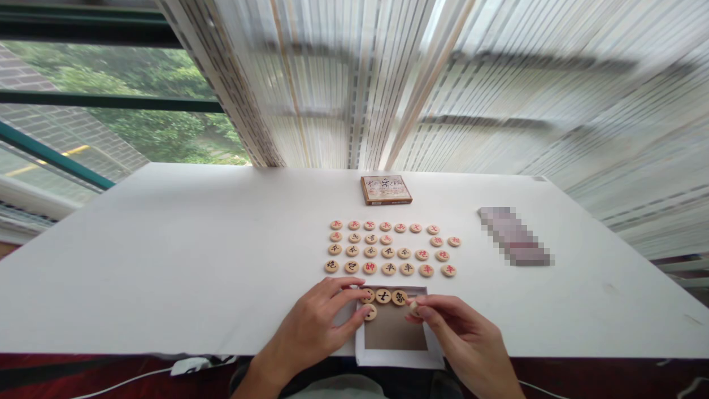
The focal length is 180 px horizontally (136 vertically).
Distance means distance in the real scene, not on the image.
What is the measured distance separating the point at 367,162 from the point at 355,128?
0.428 feet

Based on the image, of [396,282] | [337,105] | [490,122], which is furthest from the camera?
[490,122]

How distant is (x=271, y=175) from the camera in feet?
1.818

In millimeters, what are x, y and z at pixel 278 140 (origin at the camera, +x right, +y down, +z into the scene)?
(-212, -217, 483)

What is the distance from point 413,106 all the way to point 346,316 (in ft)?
1.650

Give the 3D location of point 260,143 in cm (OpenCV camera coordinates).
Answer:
(-24.1, -19.2, 45.0)

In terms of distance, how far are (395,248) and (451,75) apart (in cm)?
45.7

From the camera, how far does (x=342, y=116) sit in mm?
419

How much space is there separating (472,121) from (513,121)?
106 mm

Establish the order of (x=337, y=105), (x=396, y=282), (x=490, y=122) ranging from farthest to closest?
(x=490, y=122) → (x=337, y=105) → (x=396, y=282)

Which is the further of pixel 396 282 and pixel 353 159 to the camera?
pixel 353 159

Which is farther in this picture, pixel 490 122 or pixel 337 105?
pixel 490 122

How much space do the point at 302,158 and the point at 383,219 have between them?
354 millimetres

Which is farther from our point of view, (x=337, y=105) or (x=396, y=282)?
(x=337, y=105)

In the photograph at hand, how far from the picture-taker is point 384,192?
448 mm

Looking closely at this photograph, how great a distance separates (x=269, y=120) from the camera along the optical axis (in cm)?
42.5

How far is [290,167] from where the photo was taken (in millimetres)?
573

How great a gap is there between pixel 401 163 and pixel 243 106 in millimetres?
444

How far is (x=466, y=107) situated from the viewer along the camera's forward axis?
0.408m

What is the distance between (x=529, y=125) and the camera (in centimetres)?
45.2

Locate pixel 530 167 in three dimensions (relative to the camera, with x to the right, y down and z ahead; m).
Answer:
(0.580, -0.140, 0.580)

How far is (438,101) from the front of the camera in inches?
15.44

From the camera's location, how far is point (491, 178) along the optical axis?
591 mm
